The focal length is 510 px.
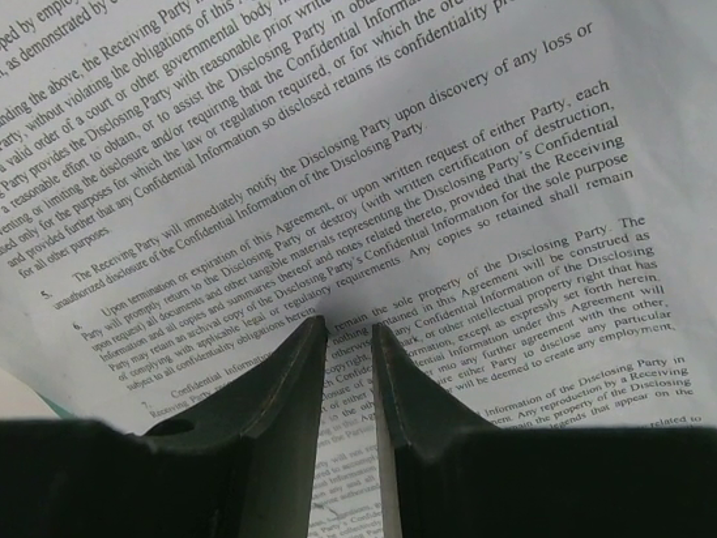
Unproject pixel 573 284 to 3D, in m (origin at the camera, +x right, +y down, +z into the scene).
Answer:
(0.059, 0.004, 0.139)

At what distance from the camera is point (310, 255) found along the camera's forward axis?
14.1 cm

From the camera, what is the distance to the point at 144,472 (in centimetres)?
4.0

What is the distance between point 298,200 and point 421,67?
0.045m

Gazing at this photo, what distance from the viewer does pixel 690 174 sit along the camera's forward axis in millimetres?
122

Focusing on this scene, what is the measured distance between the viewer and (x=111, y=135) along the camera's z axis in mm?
130

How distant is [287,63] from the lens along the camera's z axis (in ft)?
0.390

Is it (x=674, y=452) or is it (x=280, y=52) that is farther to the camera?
(x=280, y=52)

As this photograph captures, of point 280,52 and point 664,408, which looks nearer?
point 280,52

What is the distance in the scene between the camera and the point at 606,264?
0.442ft

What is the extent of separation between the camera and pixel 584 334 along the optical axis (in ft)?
0.478

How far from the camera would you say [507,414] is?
16.1cm

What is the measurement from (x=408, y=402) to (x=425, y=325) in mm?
61

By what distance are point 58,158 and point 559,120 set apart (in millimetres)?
127

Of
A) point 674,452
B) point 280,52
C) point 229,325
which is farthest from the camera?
point 229,325

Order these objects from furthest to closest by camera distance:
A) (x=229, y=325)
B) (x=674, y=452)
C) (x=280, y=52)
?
1. (x=229, y=325)
2. (x=280, y=52)
3. (x=674, y=452)

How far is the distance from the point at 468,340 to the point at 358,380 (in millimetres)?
36

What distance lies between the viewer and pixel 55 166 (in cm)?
13.6

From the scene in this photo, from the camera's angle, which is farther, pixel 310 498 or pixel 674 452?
pixel 310 498

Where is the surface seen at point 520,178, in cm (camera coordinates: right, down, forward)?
(4.0, -2.3, 12.7)

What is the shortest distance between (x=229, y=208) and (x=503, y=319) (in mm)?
82

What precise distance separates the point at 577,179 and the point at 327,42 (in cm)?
6.9

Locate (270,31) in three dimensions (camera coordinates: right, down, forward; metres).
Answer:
(-0.020, -0.054, 0.116)
